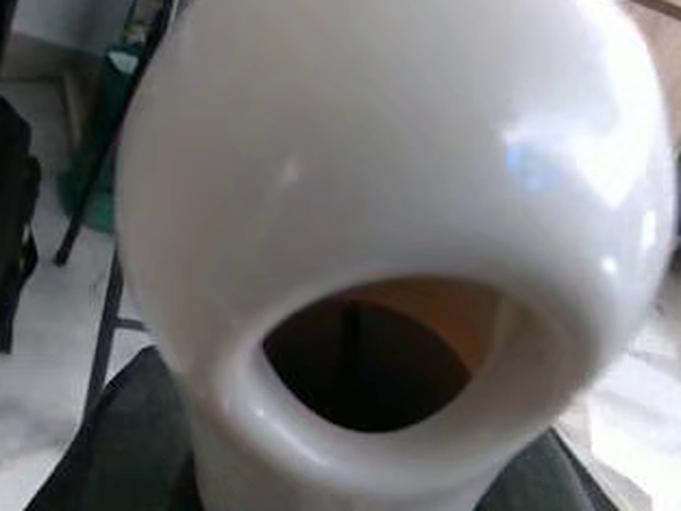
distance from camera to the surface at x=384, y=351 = 6.6 centimeters.
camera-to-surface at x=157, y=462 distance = 6.7 centimeters.
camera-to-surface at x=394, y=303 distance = 6.3 centimeters.
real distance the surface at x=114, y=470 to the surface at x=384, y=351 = 2.3 centimeters.
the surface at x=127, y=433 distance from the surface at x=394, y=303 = 2.5 centimeters.
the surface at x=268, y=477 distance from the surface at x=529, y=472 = 2.4 centimeters.
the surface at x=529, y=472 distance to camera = 7.0 centimeters.
